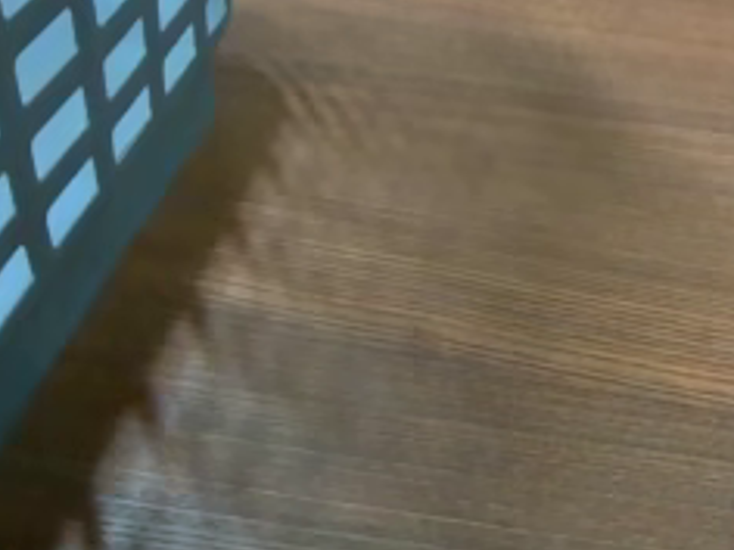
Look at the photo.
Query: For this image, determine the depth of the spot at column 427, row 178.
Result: roughly 37.5 cm
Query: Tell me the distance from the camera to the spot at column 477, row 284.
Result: roughly 33.4 cm
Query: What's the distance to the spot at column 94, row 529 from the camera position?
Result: roughly 28.1 cm
